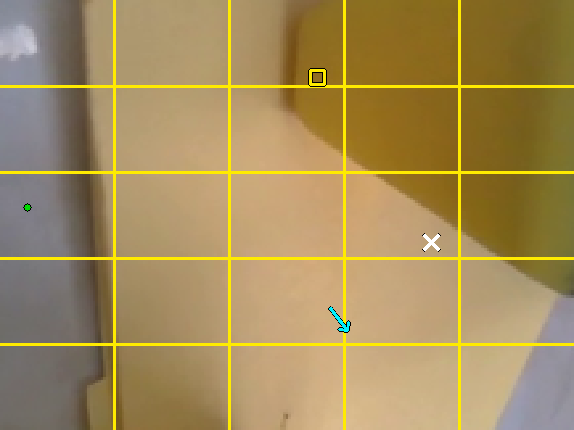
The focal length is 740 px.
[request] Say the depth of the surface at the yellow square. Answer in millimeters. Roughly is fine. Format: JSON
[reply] {"result_mm": 85}
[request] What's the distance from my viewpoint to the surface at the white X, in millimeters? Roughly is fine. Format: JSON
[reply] {"result_mm": 115}
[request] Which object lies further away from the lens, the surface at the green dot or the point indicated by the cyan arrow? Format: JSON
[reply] {"result": "point indicated by the cyan arrow"}
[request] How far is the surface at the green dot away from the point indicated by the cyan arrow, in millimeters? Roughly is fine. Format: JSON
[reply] {"result_mm": 51}
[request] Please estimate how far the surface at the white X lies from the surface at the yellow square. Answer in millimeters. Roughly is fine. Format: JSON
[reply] {"result_mm": 41}
